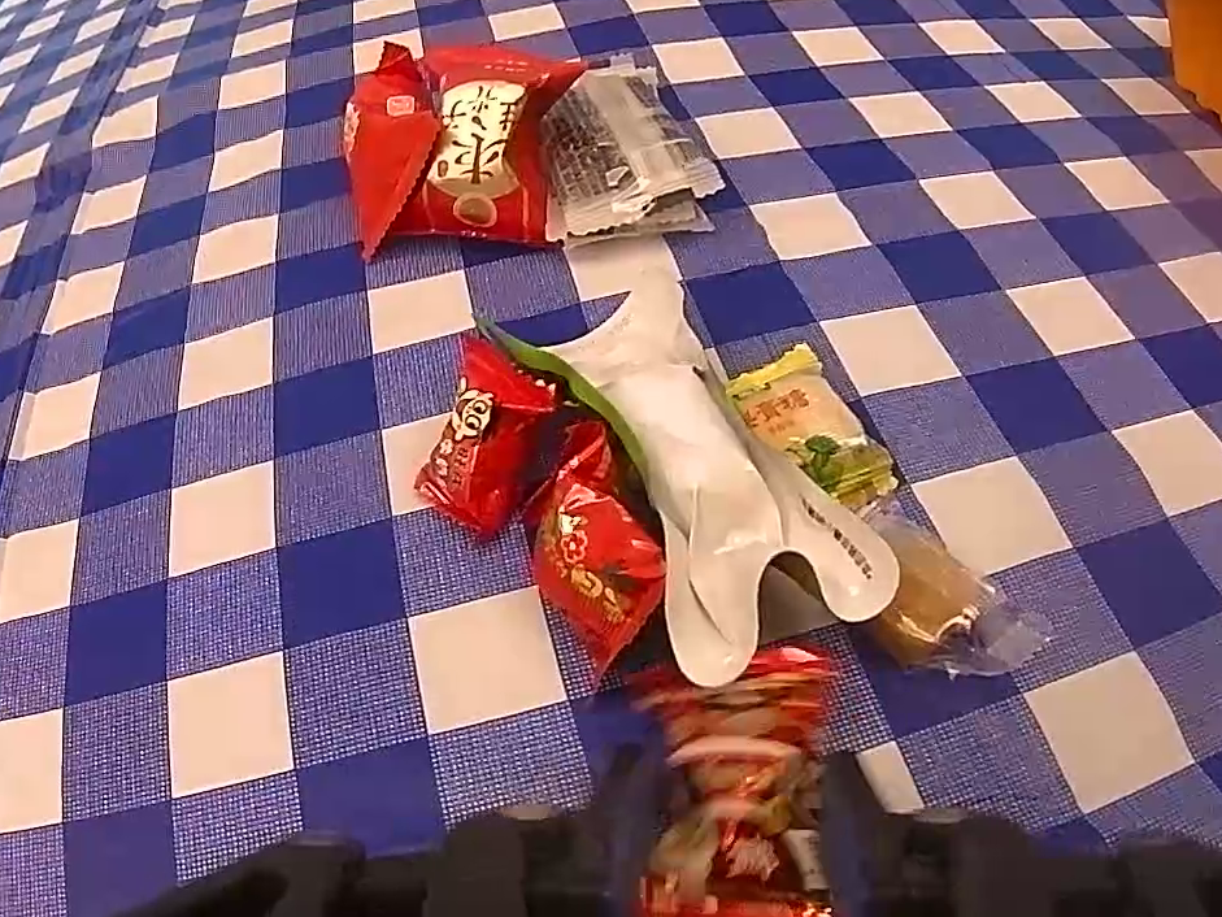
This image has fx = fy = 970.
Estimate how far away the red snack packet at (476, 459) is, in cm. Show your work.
Real span: about 3.6 cm
Edge pixels: (454, 519), (514, 361)
Span in pixels = sqrt((514 - 454)^2 + (519 - 361)^2) = 169 px
Distance from the camera = focal length * real span / span in pixels = 970 * 3.6 / 169 = 20.7 cm
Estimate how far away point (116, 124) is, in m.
0.312
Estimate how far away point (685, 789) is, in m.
0.160
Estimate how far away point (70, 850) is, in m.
0.155
